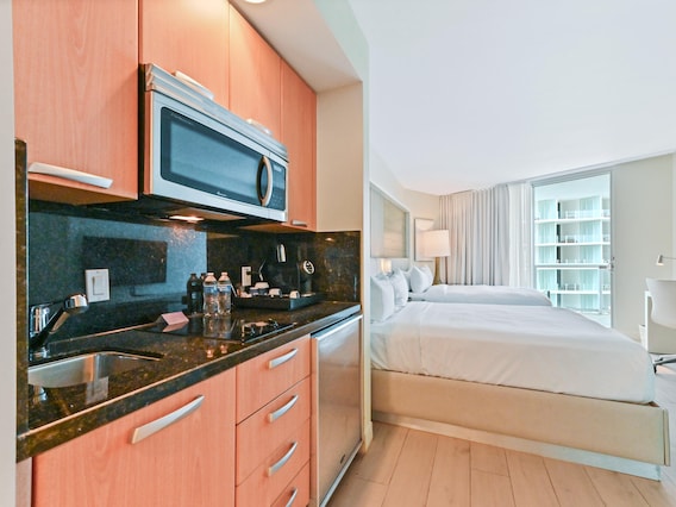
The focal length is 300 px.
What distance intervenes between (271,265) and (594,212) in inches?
199

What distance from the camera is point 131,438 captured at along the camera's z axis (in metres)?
0.62

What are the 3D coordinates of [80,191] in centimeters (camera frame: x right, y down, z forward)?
(-67, -16, 84)

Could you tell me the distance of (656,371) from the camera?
2.86 meters

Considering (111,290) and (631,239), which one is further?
(631,239)

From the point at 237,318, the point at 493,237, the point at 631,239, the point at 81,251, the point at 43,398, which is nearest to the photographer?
the point at 43,398

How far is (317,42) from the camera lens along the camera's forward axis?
1.52 meters

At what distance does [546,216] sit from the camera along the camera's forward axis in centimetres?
497

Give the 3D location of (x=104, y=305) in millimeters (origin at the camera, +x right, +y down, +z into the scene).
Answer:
(-856, 190, 1168)

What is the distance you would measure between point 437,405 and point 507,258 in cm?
396

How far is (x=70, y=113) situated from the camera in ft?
2.53

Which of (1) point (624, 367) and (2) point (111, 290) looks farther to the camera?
(1) point (624, 367)

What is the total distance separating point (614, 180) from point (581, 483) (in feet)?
14.1

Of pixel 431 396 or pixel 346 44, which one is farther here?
pixel 431 396

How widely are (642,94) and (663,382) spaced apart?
2.56m

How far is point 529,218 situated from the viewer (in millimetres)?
4934

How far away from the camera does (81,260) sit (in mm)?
1101

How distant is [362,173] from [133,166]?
120cm

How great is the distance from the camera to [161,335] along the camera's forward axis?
3.66ft

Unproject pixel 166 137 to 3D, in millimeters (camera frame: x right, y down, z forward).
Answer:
(-529, -360, 974)

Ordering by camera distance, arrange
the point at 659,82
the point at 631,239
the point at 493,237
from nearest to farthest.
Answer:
the point at 659,82, the point at 631,239, the point at 493,237

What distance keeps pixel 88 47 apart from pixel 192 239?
87 centimetres

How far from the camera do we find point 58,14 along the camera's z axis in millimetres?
754
